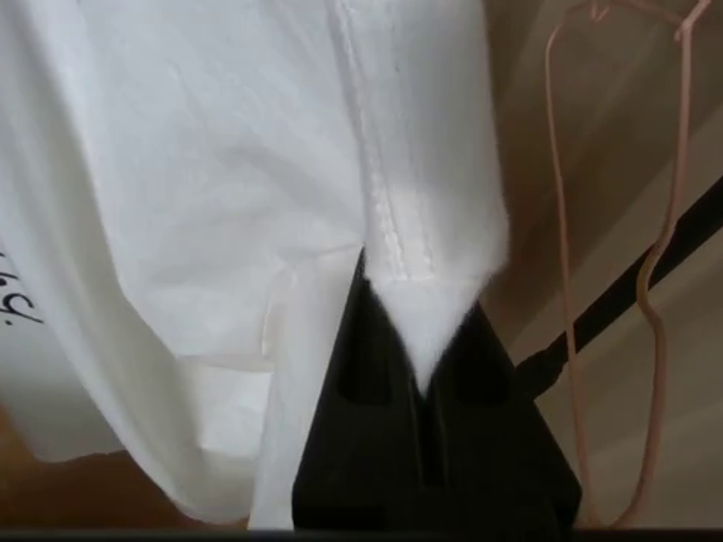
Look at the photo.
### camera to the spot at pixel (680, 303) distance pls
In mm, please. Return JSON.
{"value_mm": 610}

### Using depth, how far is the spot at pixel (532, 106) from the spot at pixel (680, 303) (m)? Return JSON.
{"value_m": 0.317}

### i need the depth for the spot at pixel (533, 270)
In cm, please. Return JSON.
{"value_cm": 77.0}

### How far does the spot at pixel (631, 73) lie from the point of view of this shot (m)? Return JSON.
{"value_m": 0.504}

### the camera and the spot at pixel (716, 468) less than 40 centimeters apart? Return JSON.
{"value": false}

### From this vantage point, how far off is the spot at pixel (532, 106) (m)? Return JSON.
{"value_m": 0.607}

